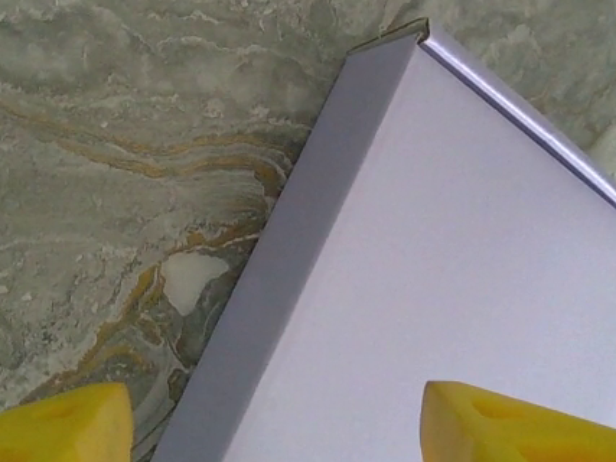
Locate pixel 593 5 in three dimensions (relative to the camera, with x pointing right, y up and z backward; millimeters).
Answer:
(126, 100, -252)

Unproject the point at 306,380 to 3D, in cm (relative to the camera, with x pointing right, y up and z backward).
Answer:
(-0.1, -4.0, -15.3)

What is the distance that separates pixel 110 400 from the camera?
8.3cm

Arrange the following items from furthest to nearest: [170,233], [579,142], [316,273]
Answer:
[579,142], [170,233], [316,273]

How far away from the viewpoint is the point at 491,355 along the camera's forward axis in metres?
0.184

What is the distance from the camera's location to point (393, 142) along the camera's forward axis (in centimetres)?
15.9

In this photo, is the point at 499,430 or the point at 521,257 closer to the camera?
the point at 499,430

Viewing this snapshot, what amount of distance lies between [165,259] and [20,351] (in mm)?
48

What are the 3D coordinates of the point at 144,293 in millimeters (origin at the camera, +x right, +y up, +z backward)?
(-50, -19, -171)

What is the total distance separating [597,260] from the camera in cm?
20.5

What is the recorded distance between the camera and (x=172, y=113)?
0.169m

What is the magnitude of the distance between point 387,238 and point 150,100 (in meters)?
0.081

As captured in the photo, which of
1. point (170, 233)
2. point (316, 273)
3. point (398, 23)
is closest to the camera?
point (316, 273)

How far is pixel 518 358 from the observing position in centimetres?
19.0

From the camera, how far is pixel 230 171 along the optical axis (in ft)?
0.590

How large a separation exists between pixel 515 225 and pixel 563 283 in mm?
31

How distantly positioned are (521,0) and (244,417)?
195 millimetres

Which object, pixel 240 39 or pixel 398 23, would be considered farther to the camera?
pixel 398 23

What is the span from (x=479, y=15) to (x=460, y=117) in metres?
0.076

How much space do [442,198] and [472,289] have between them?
1.20 inches

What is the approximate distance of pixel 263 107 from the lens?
18.3 cm

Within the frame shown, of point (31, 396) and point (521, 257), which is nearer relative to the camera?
point (31, 396)

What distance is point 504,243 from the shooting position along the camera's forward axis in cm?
18.3
